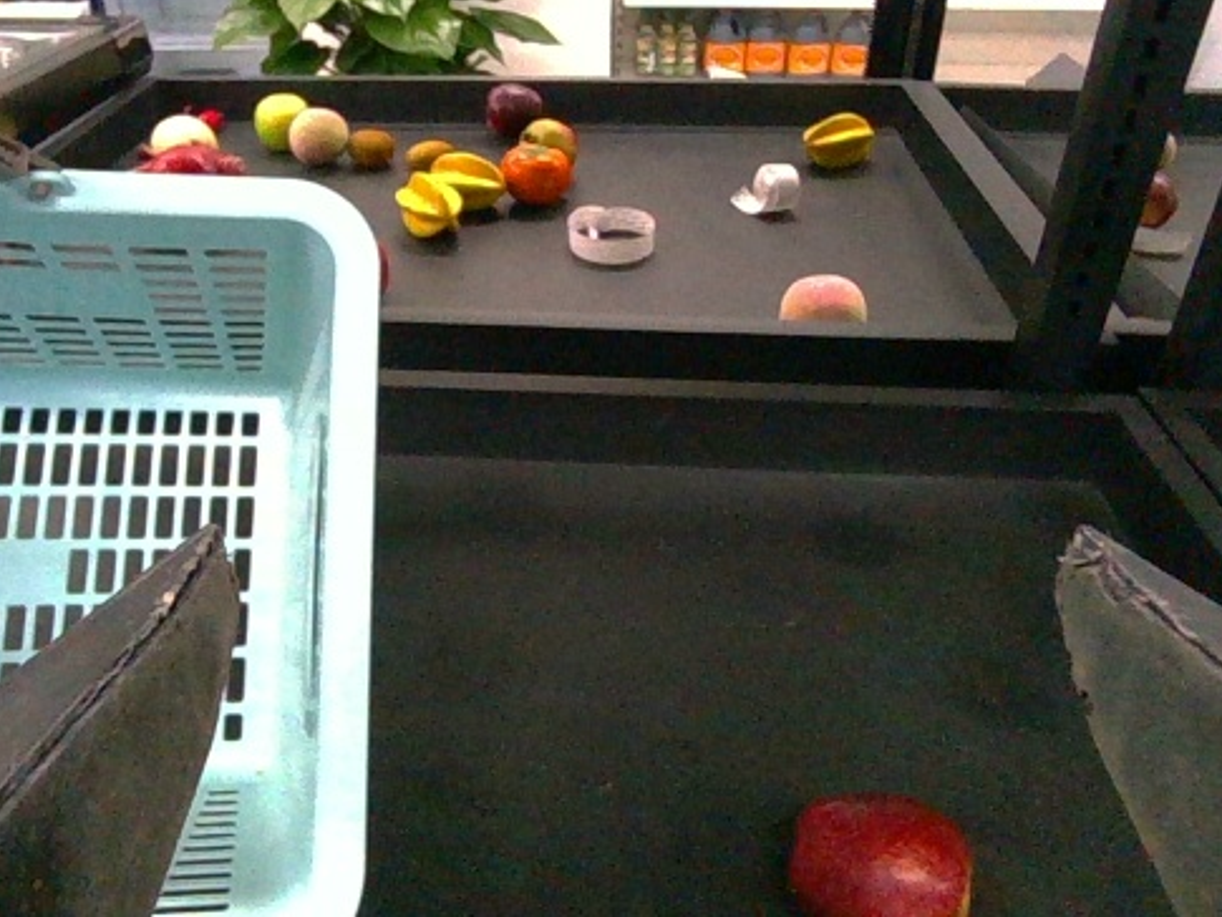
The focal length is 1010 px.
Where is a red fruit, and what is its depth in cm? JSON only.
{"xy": [880, 860], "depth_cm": 47.6}
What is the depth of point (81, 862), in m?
0.07
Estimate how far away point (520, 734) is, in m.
0.60
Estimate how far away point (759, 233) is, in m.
1.16
